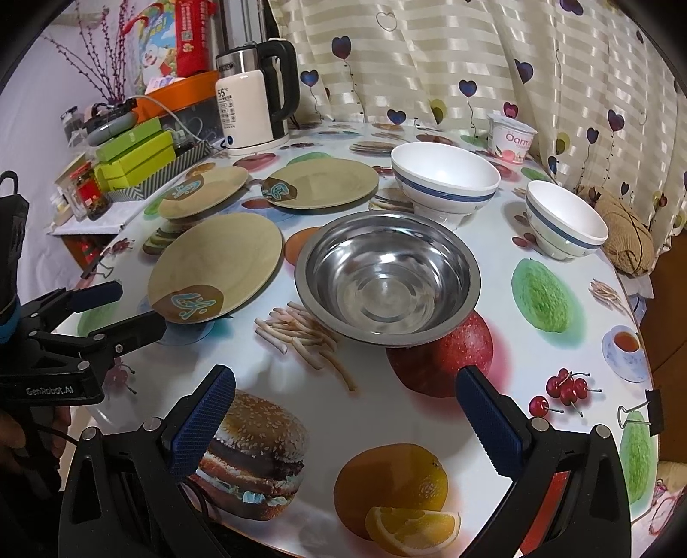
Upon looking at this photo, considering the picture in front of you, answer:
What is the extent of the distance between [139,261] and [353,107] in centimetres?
60.9

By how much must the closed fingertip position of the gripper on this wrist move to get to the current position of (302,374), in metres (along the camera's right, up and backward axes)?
(-0.029, -0.019, -0.042)

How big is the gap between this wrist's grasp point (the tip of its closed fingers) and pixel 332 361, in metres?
0.050

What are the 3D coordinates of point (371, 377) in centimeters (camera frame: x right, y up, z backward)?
(1.8, -5.7, -16.7)

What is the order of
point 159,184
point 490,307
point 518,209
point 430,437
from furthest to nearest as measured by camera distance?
point 159,184 → point 518,209 → point 490,307 → point 430,437

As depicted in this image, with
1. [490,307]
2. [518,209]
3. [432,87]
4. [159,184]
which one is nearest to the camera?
[490,307]

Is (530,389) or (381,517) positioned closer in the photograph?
(381,517)

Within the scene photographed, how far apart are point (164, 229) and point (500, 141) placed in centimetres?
62.5

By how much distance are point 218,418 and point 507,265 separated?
0.875 ft

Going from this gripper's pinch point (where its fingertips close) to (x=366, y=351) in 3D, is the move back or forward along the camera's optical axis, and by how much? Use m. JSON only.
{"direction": "forward", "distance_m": 0.051}

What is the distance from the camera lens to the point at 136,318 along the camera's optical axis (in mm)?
120

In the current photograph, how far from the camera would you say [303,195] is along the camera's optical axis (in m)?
0.309

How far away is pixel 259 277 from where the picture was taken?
8.56 inches

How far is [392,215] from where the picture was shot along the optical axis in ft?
0.701

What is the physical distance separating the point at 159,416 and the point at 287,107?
511 mm

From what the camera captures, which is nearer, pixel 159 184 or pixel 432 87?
pixel 159 184

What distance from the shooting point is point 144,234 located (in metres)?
0.310

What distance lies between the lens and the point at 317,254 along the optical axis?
19.9 centimetres

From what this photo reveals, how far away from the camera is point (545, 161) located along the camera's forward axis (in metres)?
0.427

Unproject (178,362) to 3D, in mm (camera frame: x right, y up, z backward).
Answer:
(-133, -57, -178)

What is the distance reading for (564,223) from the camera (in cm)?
17.7

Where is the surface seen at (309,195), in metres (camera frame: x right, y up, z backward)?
(-0.041, 0.117, -0.307)

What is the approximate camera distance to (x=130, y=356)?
0.180 meters

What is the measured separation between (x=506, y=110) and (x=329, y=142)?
457 mm

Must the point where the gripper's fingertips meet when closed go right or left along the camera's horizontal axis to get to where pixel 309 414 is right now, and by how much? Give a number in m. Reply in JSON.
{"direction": "left", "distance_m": 0.022}

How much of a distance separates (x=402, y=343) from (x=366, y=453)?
2.75 inches

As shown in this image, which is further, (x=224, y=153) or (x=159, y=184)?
(x=224, y=153)
